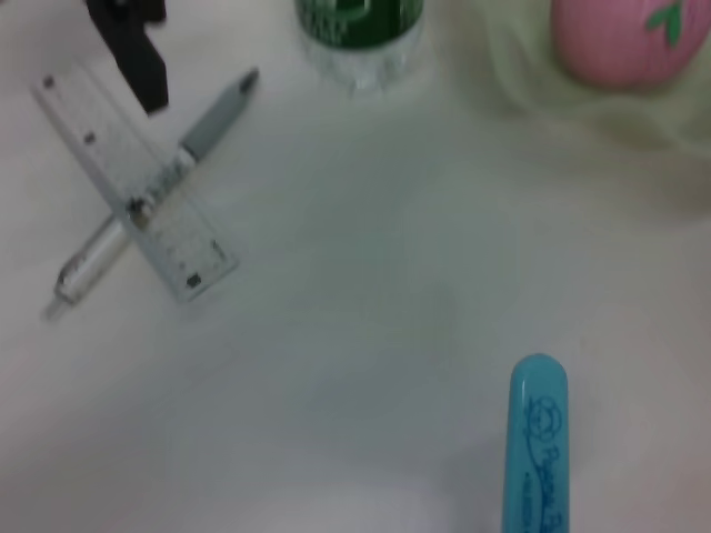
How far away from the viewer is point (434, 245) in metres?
0.29

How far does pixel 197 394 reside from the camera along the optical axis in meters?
0.27

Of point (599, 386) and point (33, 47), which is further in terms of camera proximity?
point (33, 47)

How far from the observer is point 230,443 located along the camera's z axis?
0.26m

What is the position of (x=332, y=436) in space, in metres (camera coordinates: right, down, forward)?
(-0.012, 0.066, 0.262)

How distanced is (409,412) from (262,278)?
8.6 cm

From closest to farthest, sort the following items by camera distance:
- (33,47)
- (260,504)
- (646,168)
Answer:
(260,504)
(646,168)
(33,47)

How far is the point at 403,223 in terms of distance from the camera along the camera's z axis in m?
0.30

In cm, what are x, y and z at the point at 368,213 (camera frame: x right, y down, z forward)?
(0.2, -2.5, 30.2)

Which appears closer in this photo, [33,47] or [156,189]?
[156,189]

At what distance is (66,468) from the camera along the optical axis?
264 mm

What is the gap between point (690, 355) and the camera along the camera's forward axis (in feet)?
0.87

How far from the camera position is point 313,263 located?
29.3 cm

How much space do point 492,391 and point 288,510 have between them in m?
0.09

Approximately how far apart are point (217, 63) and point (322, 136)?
0.07m

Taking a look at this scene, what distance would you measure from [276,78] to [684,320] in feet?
0.71

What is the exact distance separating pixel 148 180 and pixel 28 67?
0.346 feet

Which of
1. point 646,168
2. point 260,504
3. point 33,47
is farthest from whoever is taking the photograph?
point 33,47

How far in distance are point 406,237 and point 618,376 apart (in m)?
0.10

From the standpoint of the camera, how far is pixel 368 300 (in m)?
0.28

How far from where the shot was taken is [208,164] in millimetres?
318

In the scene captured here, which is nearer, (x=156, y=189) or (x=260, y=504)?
(x=260, y=504)

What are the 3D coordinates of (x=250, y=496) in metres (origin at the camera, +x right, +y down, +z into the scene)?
(-0.042, 0.086, 0.254)
